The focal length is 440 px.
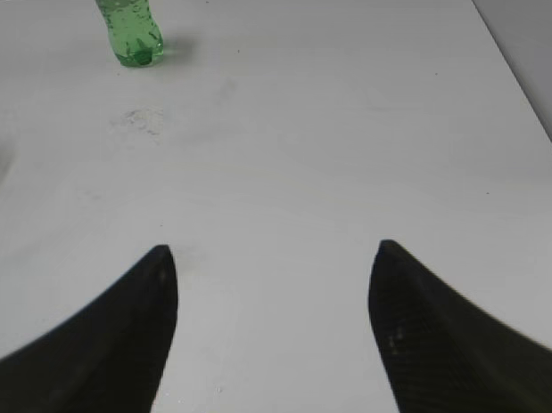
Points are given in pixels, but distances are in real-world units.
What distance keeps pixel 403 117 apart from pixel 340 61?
11.4cm

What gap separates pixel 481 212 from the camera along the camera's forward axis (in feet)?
1.297

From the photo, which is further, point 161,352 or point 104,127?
point 104,127

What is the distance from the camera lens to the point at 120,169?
0.436 meters

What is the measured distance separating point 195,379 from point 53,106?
347 millimetres

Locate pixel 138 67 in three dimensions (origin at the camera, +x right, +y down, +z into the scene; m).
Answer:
(-0.166, -0.169, 0.526)

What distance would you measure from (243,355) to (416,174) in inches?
9.17

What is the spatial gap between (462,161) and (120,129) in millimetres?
353

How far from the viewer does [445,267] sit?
367 millimetres

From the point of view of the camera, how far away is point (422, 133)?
0.452 meters

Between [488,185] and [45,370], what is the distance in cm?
41.9

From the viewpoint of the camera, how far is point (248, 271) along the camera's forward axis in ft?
1.213

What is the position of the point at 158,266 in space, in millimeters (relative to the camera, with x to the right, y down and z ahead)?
(-27, 14, 102)

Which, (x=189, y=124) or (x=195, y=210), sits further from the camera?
(x=189, y=124)

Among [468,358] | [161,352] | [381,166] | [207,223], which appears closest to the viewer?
[468,358]

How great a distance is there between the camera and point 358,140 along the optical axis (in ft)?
1.472

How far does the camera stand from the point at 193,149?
0.448 m

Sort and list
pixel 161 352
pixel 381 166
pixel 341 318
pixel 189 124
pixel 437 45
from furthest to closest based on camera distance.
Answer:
pixel 437 45 → pixel 189 124 → pixel 381 166 → pixel 341 318 → pixel 161 352

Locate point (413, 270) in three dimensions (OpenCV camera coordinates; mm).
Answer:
(32, 15, 103)

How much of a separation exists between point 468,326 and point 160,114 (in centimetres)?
44.7

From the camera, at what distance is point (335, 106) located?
0.478 m

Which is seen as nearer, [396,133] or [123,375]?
[123,375]

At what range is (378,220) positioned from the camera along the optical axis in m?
0.394
